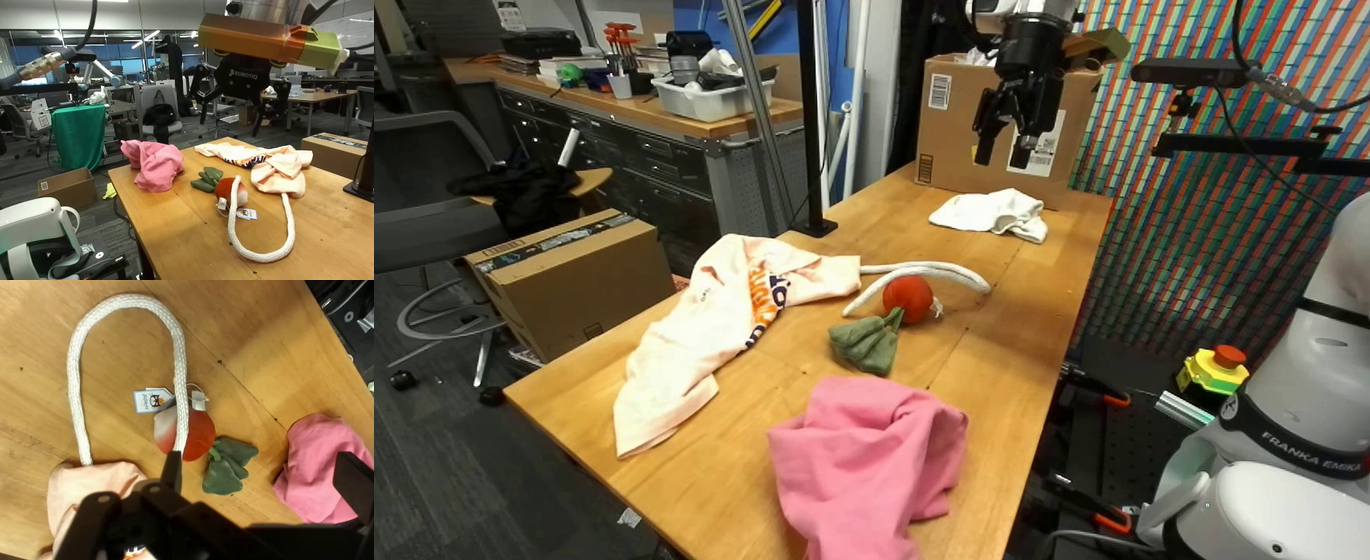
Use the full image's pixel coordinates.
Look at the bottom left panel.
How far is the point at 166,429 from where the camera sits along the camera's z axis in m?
0.36

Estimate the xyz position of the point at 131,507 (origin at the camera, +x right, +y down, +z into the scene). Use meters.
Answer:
(-0.022, 0.034, 0.113)

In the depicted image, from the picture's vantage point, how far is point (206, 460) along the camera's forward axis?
0.47 m

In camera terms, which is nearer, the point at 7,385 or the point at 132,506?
the point at 132,506

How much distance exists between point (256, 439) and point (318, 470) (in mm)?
107

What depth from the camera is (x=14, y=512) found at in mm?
438

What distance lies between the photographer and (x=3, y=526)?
44.8 cm

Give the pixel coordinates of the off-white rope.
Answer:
(75,396)

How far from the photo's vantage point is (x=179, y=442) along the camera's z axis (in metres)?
0.35

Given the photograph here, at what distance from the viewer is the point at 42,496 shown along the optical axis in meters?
0.43

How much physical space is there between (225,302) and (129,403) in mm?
177

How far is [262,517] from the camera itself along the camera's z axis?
1.906 feet

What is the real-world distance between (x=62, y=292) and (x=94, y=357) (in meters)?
0.07

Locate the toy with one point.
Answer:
(224, 474)

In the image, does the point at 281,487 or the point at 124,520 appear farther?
the point at 281,487

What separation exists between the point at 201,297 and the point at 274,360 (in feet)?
0.45

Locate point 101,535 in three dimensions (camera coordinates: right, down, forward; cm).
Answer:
(-2.7, 3.6, 9.1)

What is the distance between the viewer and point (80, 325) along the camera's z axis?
0.32 metres

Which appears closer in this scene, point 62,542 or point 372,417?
point 62,542
